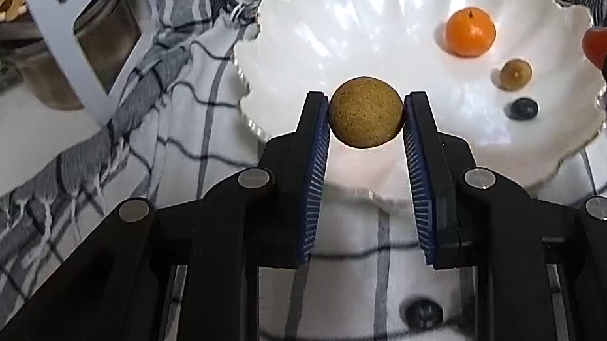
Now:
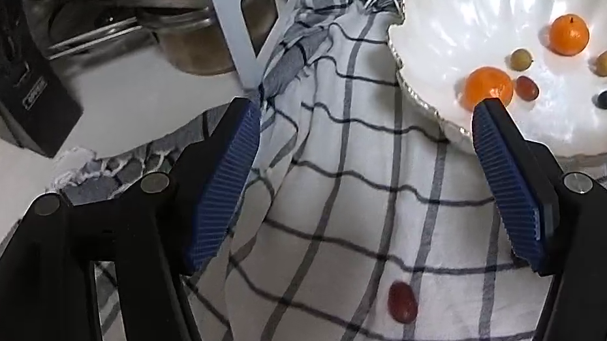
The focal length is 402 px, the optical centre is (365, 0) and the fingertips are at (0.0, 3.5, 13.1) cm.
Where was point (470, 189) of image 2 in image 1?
[351, 237]
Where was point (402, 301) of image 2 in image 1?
out of view
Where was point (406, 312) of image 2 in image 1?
out of view
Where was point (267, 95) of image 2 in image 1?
[119, 132]
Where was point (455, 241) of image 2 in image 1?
[333, 303]
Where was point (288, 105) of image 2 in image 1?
[142, 142]
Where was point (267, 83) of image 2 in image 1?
[117, 119]
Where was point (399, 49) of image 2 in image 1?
[250, 69]
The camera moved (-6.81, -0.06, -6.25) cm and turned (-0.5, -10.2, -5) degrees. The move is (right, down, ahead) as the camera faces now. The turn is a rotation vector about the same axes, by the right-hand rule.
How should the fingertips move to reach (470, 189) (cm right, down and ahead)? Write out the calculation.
Match in image 1: (351, 237)
Lens distortion: too large to triangulate
Depth ≈ 29.1 cm
Right of the camera ≈ 8.5 cm
Down from the camera ≈ 15.3 cm
From the fingertips = (right, down, depth) − fingertips = (8.5, 15.3, 29.1) − (0.0, 3.5, 13.1) = (8.5, 11.8, 16.0) cm
Between the fingers? no
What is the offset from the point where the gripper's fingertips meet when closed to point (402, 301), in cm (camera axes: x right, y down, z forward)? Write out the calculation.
Match in image 1: out of view, so can't triangulate
Depth ≈ 20.9 cm
Right of the camera ≈ 2.4 cm
Down from the camera ≈ 19.8 cm
From the fingertips = (right, down, depth) − fingertips = (2.4, 19.8, 20.9) − (0.0, 3.5, 13.1) = (2.4, 16.3, 7.8) cm
Between the fingers? no
